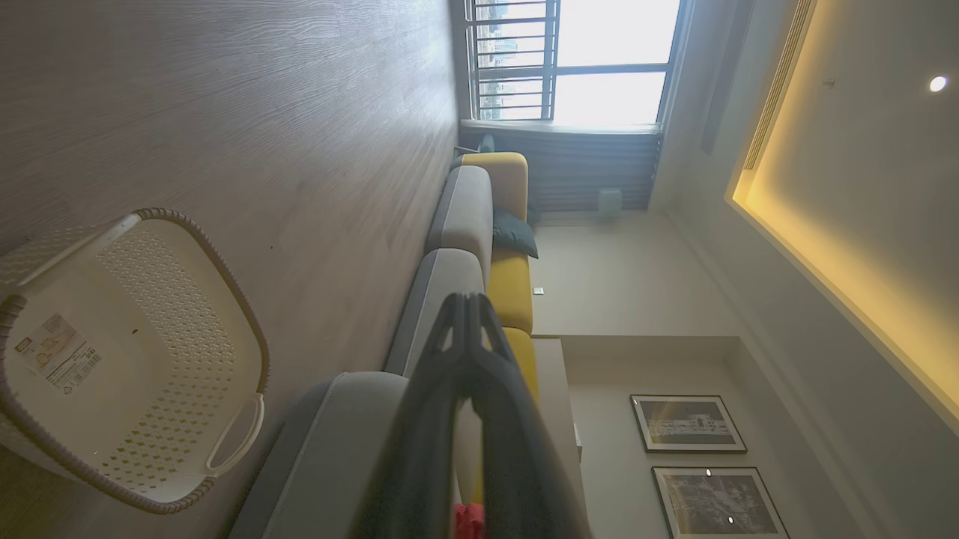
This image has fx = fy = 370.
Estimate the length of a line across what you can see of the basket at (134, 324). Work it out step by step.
Real size ≈ 28.1 cm
Opposite edges: (134, 212), (134, 505)
Size in pixels = 505 - 212 = 293 px
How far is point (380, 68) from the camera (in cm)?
141.8
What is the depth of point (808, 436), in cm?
187.1
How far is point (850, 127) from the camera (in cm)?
220.7
